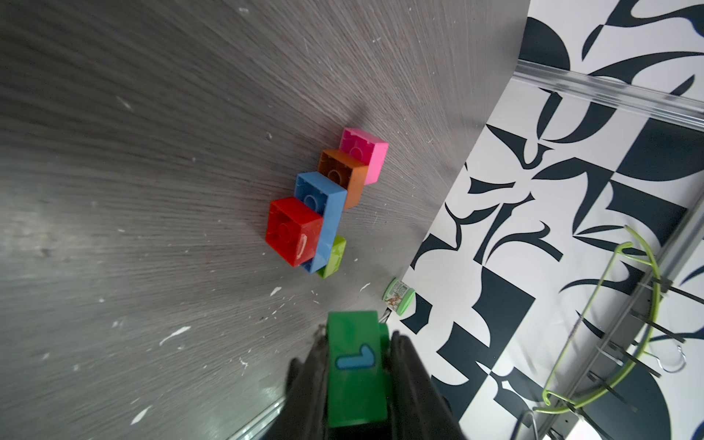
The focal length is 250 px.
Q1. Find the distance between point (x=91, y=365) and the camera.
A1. 5 inches

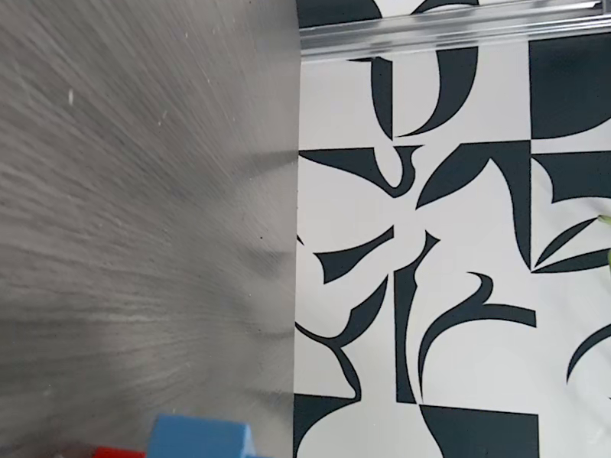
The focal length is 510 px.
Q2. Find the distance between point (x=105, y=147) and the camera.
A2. 4 inches

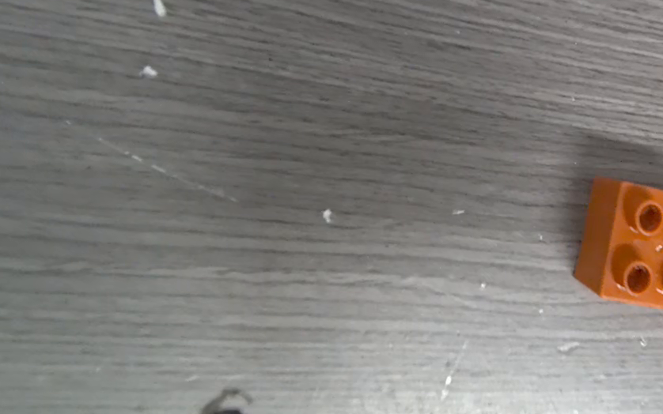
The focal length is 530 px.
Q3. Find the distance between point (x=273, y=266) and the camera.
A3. 6 inches

